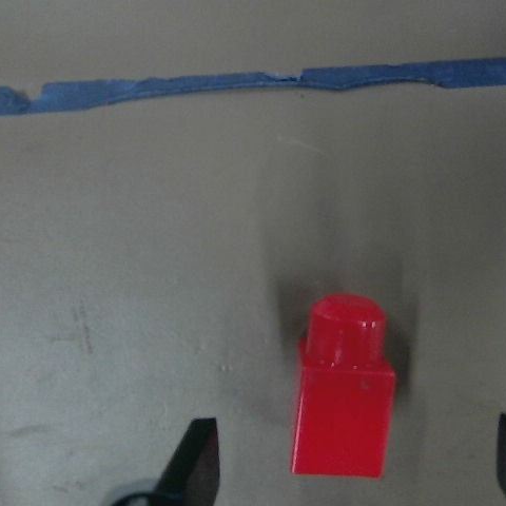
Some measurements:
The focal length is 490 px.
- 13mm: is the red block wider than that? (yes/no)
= yes
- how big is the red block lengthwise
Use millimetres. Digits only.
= 60
